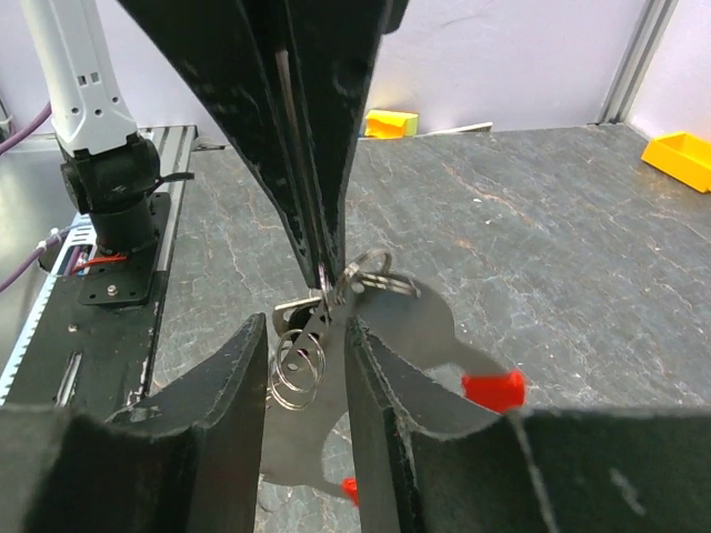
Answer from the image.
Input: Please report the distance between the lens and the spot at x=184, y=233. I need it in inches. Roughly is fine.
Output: Looks like 22 inches.
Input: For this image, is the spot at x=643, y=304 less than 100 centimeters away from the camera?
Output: yep
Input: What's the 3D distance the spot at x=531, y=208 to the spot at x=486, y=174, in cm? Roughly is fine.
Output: I'd say 9 centimeters.
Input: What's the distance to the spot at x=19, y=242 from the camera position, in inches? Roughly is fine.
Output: About 21 inches.
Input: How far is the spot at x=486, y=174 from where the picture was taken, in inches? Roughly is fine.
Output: About 27 inches from the camera.
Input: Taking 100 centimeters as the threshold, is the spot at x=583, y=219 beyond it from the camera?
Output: nope
